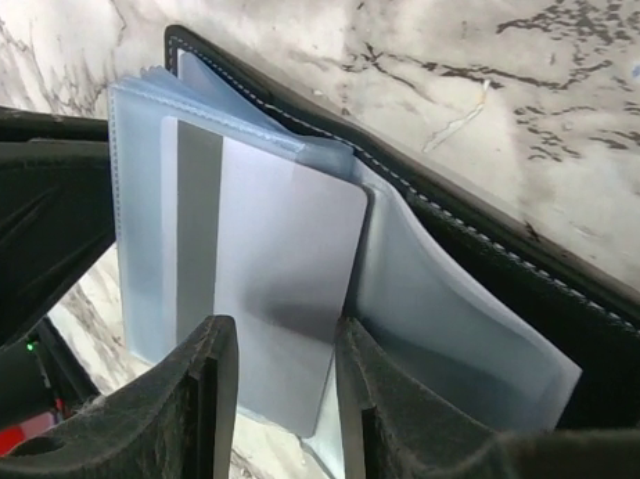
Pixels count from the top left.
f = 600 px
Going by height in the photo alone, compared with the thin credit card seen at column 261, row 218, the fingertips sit lower.
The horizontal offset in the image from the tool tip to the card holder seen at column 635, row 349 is 57 millimetres right.
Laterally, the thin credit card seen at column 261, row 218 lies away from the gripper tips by 6 millimetres left.
